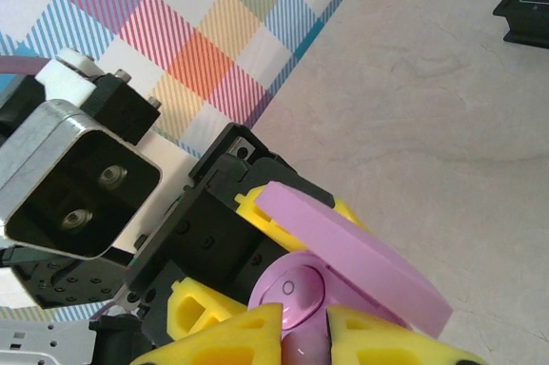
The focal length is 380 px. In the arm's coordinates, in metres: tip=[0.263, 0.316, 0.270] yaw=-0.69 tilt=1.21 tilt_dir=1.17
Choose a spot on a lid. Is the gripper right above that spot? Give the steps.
Lid: pixel (352, 248)
Where the gripper would land: (306, 323)
Gap right in the picture ~ 0.023 m
Gap up in the picture ~ 0.008 m
Picture right, in the arm's axes = (cos(yaw), sin(yaw)) = (cos(-0.69), sin(-0.69)) = (0.771, -0.637)
Picture up, in the arm's axes = (-sin(yaw), cos(yaw)) = (0.637, 0.771)
Move = gap right * picture right + gap up * picture up = 0.023 * (0.771, -0.637) + 0.008 * (0.637, 0.771) = (0.023, -0.008) m
Target = tip + move = (0.263, 0.316) + (0.023, -0.008) = (0.286, 0.308) m
Distance to move = sqrt(0.023**2 + (-0.008)**2) = 0.024 m
Lined up (within 0.02 m)? 0.024 >= 0.02, so no
